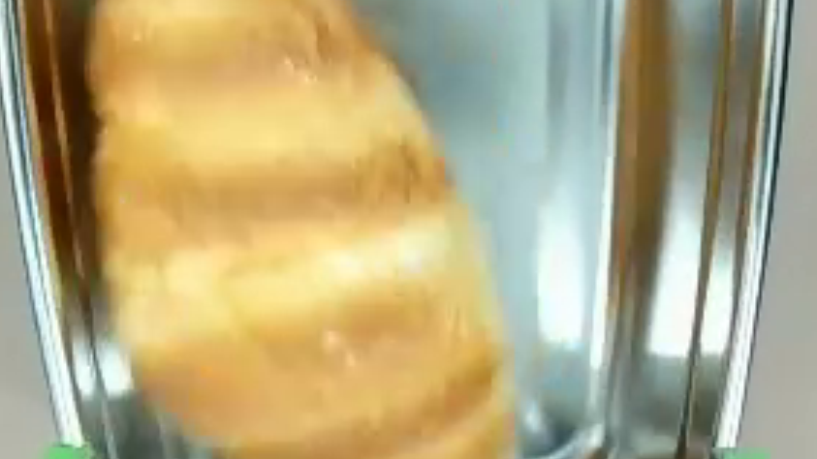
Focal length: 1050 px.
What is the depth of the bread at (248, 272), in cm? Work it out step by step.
True size ≈ 6.2 cm
Opposite edges: (110, 335), (452, 180)
Size in pixels = sqrt((452 - 110)^2 + (335 - 180)^2) = 375 px
Depth = focal length * true size / size in pixels = 1050 * 6.2 / 375 = 17.4 cm
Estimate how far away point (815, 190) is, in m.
0.240
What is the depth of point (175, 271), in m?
0.160
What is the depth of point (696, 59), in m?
0.193
